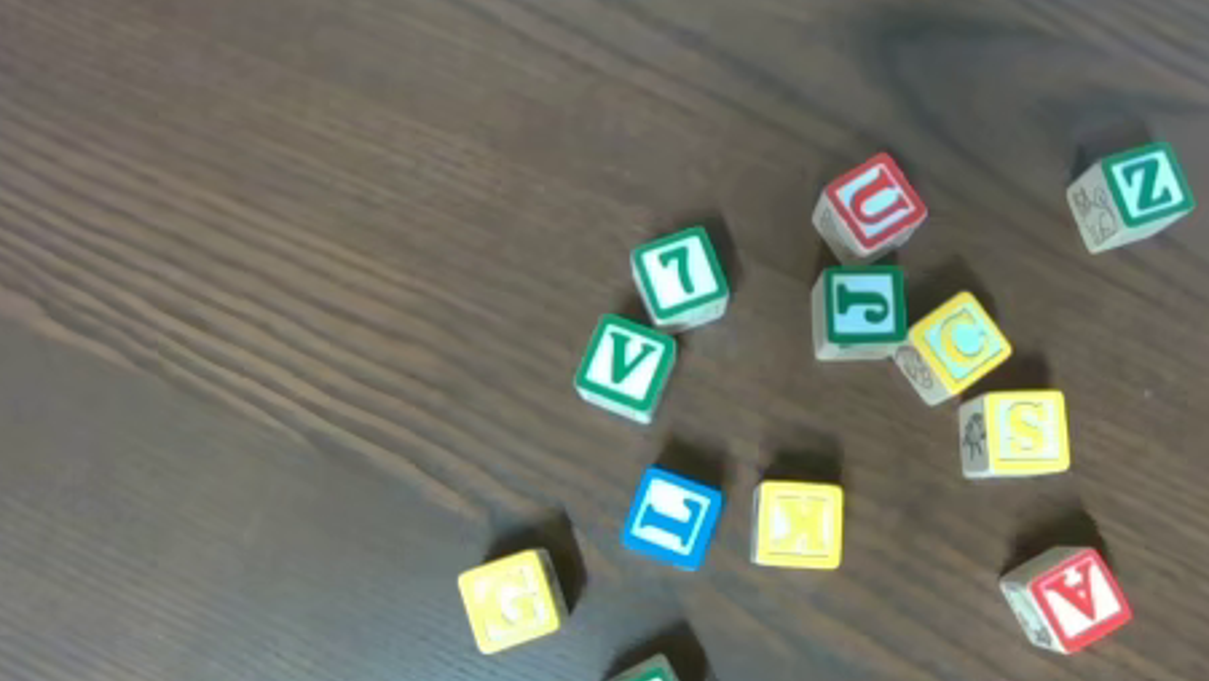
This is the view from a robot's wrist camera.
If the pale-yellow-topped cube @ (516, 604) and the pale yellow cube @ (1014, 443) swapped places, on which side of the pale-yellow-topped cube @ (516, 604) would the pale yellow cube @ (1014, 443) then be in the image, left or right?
left

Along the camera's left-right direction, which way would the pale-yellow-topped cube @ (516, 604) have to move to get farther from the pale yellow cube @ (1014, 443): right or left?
left

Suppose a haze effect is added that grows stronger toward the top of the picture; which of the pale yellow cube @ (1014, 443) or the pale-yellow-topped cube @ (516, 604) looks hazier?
the pale yellow cube

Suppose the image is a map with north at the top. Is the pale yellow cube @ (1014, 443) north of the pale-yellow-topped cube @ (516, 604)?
yes

